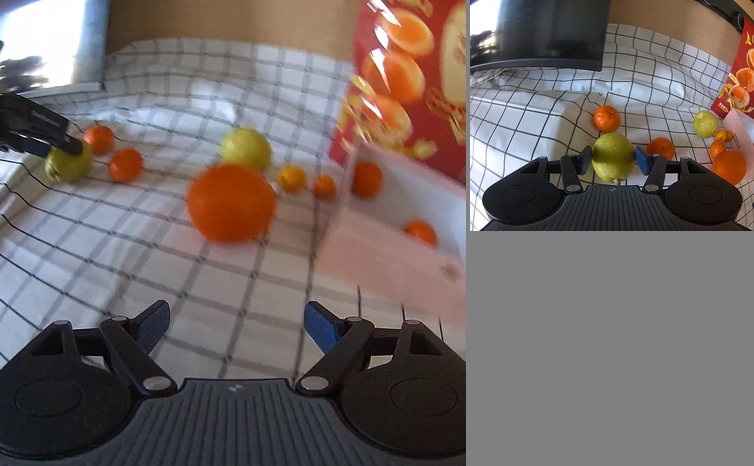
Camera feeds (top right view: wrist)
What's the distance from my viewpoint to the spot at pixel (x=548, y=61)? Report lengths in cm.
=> Close to 20.3 cm.
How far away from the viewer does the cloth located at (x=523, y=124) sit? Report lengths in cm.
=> That's 16.8 cm.
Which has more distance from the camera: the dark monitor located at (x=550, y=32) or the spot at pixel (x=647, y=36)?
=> The spot at pixel (x=647, y=36).
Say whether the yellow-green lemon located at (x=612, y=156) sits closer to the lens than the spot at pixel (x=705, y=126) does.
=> yes
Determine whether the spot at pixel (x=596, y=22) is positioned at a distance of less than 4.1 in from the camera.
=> no
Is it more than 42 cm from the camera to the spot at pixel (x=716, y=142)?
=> no
